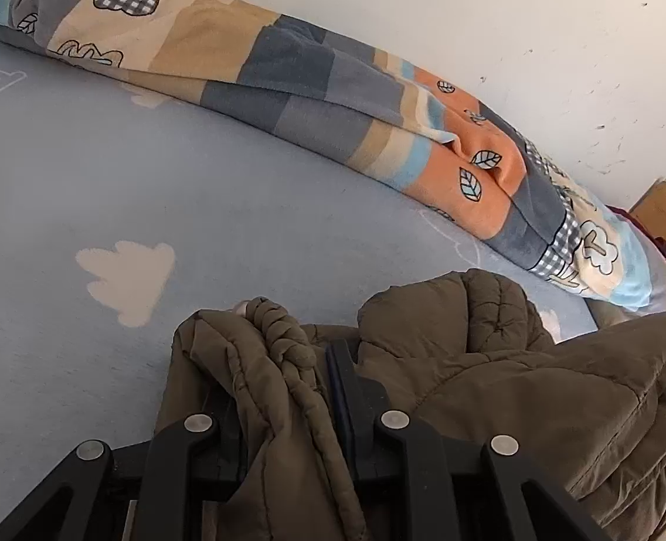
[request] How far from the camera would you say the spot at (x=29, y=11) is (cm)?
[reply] I'd say 25.3 centimeters.
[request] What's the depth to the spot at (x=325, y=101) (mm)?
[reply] About 435 millimeters.
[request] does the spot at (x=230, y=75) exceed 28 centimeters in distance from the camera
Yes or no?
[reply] Yes.
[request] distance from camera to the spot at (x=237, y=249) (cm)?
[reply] It's 31.2 centimeters away.
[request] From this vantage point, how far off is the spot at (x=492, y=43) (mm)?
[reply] Its depth is about 733 millimeters.
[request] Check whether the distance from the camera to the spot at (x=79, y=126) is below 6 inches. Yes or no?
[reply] No.
